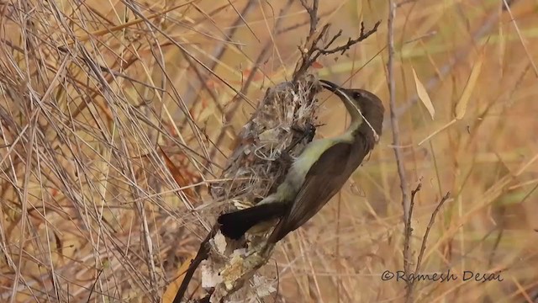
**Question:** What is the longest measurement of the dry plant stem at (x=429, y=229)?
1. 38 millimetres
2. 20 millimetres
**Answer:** 1.

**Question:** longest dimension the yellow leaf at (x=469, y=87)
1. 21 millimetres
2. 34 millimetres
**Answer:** 2.

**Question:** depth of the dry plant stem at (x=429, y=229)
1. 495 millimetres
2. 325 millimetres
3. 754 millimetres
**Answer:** 1.

